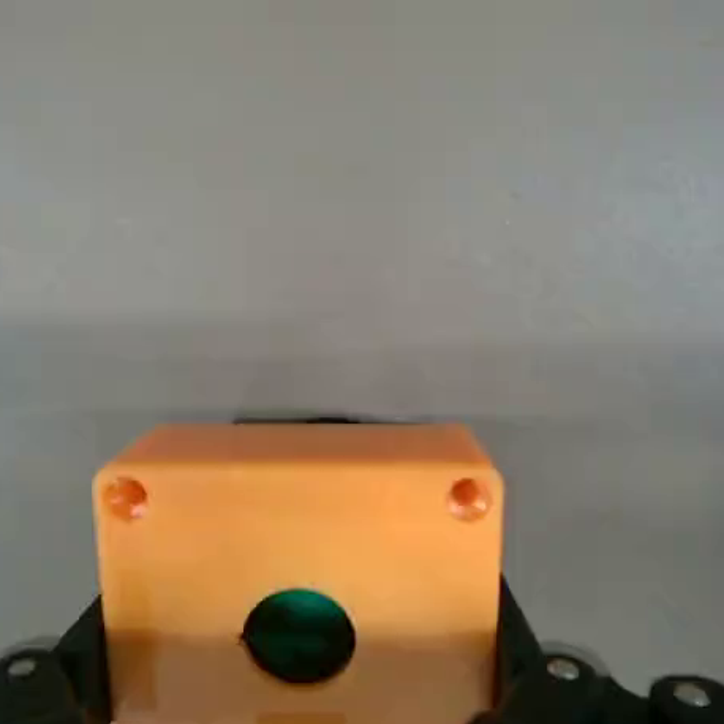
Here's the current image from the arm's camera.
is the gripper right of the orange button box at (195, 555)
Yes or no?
Yes.

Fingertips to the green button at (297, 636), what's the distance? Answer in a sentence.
From the end effector fingertips to the green button at (297, 636) it is 1.4 in.

